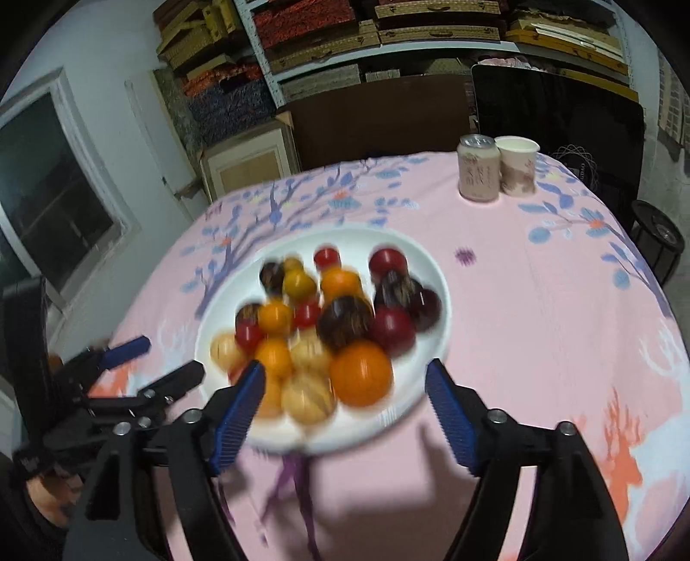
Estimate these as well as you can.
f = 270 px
[request] If a tool sweeps the pink drink can at (479, 168) rightward in the camera image, does the pink drink can at (479, 168) get closer to the large orange fruit at (361, 373)?
[reply] no
[request] Seen from the camera, does reaching the pink drink can at (479, 168) from its right put the hand between the large orange fruit at (361, 373) and the pink drink can at (479, 168)?
[reply] no
[request] Counting pixel rows from the top of the image, which of the large orange fruit at (361, 373) or the pink drink can at (479, 168) has the lower row index?
[reply] the pink drink can
